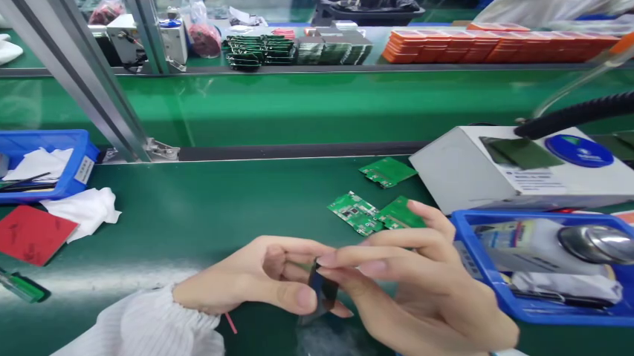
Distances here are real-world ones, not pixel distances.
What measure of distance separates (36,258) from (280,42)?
29.44 inches

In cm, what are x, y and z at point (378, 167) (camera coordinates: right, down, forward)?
(9.3, -2.5, 44.5)

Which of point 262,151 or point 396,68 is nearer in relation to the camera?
point 262,151

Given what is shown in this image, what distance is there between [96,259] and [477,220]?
51.1cm

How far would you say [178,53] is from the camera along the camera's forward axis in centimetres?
47.2

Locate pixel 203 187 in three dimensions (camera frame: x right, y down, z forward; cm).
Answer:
(-16.5, 2.0, 32.6)

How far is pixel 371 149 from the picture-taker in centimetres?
47.2

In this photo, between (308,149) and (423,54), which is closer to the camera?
(308,149)

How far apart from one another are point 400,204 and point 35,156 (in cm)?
56.4

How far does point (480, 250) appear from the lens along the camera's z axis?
337mm

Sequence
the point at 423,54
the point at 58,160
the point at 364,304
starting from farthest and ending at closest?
the point at 423,54 > the point at 58,160 > the point at 364,304

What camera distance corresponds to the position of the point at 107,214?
0.810ft

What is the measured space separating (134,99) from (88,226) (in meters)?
0.544

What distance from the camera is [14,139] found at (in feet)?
0.762

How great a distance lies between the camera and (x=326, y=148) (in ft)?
1.478

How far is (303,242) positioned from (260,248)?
0.126 ft

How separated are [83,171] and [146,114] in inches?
17.87

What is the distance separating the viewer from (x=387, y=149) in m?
0.482

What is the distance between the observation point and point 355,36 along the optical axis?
0.656 meters

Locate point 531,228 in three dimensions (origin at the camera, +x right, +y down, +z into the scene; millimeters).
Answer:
(203, 65, 332)

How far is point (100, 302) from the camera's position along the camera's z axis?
0.707ft

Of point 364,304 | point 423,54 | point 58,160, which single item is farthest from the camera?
point 423,54

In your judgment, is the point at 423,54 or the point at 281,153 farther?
the point at 423,54
